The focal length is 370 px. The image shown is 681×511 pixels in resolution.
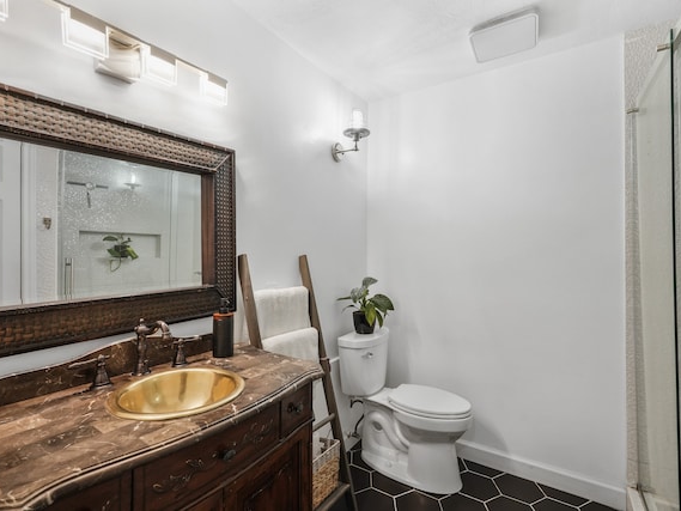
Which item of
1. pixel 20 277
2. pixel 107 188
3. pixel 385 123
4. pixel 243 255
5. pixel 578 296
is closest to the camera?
pixel 20 277

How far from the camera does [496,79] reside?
227cm

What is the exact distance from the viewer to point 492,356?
90.0 inches

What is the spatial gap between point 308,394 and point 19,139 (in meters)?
1.16

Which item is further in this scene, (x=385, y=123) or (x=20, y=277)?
(x=385, y=123)

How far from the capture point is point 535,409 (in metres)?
2.16

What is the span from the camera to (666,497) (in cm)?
152

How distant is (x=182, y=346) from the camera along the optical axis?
134cm

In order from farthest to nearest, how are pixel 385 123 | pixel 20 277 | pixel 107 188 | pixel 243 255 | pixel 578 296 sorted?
pixel 385 123 → pixel 578 296 → pixel 243 255 → pixel 107 188 → pixel 20 277

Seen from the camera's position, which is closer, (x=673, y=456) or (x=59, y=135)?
(x=59, y=135)

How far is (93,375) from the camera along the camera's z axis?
1.14m

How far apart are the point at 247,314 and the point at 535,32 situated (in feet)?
6.28

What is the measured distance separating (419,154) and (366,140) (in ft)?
1.37

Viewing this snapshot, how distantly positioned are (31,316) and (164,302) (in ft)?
1.32

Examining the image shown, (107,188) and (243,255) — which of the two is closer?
(107,188)

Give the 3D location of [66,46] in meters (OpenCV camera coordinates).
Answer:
(-0.82, -0.63, 1.10)

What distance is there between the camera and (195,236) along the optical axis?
1.50 metres

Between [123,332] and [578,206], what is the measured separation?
223 cm

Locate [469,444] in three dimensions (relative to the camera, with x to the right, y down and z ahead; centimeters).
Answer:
(80, 117, 233)

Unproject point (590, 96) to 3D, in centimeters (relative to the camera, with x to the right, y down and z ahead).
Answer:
(132, -84, 202)

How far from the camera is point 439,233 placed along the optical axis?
2.46 metres

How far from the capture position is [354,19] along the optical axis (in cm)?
177

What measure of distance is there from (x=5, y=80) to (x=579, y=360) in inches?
104
